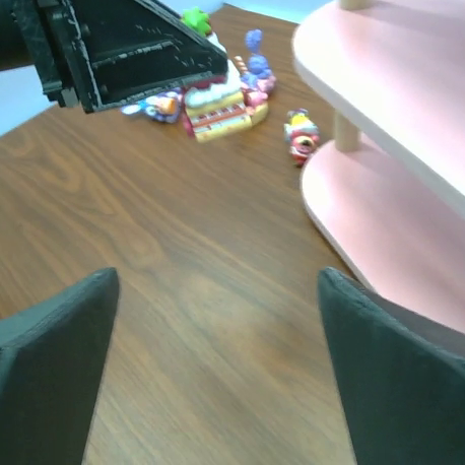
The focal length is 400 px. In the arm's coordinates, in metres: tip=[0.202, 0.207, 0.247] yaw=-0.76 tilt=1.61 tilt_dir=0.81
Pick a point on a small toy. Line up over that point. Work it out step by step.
Small toy: at (300, 130)
Spot straight below the gripper: (271, 439)
Offset right in the picture ≈ 0.069 m
Offset up in the picture ≈ 0.341 m
Picture right, in the arm's axes = (cos(yaw), sin(yaw)) = (cos(-0.76), sin(-0.76)) = (0.725, -0.689)
Picture up, in the arm's axes = (-sin(yaw), cos(yaw)) = (0.689, 0.725)
Move = offset right * picture right + offset up * picture up = 0.069 * (0.725, -0.689) + 0.341 * (0.689, 0.725) = (0.285, 0.200) m
Goal = tip + move = (0.202, 0.207) + (0.285, 0.200) = (0.487, 0.407) m
Distance to move = sqrt(0.285^2 + 0.200^2) = 0.348 m
Already lined up (within 0.02 m)? 0.348 >= 0.02, so no
